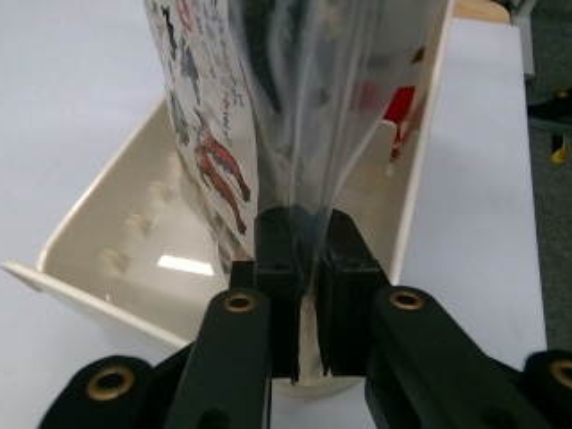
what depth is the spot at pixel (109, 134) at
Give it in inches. 10.9 in.
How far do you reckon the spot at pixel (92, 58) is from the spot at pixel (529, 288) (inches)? 14.6 in.
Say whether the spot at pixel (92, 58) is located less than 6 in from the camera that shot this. No.
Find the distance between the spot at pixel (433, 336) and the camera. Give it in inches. 2.5 in.
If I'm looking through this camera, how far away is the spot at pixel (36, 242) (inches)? 9.0 in.
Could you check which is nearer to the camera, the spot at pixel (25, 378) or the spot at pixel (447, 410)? The spot at pixel (447, 410).
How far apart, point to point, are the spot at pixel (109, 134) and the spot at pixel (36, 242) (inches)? 3.6 in.
